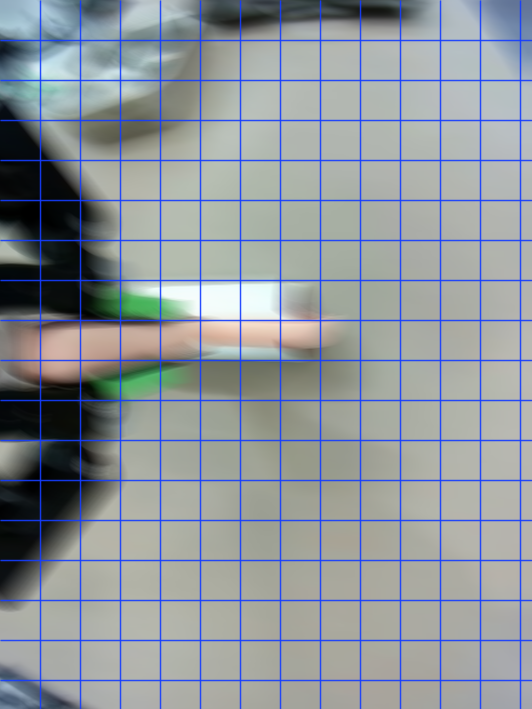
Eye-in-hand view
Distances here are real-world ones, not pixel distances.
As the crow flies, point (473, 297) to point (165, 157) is 27.9 cm.
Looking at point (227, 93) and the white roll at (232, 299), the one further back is point (227, 93).
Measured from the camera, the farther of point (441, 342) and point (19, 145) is point (441, 342).
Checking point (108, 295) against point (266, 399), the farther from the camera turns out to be point (266, 399).
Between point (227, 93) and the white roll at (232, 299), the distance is 26.3 cm.
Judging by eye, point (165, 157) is 32.6 cm from the camera.
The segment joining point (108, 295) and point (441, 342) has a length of 19.3 cm.
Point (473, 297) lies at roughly 22.7 cm from the camera.
